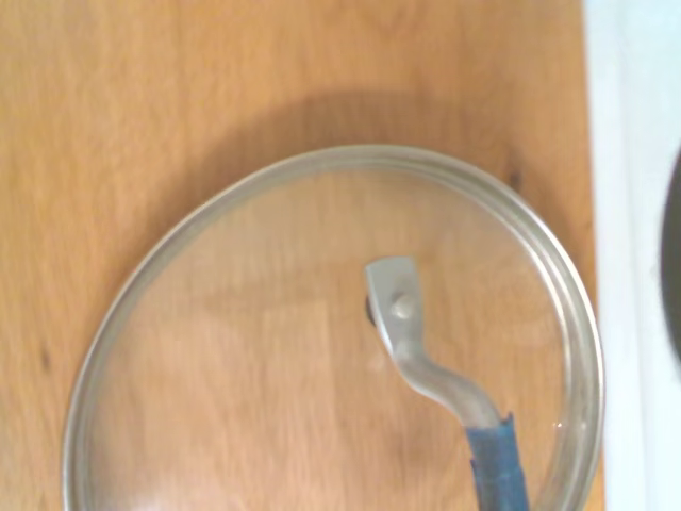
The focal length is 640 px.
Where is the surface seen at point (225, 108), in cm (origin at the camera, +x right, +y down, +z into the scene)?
(-3.6, -4.4, 18.8)

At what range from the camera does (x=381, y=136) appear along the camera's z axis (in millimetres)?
207

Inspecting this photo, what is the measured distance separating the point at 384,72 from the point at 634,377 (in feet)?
0.527

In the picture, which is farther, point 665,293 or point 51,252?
point 665,293

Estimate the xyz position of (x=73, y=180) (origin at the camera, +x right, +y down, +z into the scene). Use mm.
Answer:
(-75, -21, 174)

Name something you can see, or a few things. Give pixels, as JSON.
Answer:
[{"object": "lid", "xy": [319, 351]}]

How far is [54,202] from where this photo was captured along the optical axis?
0.173m

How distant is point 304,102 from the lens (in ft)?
0.644

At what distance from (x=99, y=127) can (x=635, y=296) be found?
0.207 metres

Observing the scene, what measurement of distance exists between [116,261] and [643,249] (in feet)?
0.650

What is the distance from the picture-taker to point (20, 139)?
168 mm

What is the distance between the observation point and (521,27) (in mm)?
224

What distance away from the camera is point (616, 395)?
0.258 meters

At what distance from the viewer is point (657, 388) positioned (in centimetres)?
26.8

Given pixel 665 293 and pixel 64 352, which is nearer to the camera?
pixel 64 352

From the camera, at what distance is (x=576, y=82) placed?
235 mm
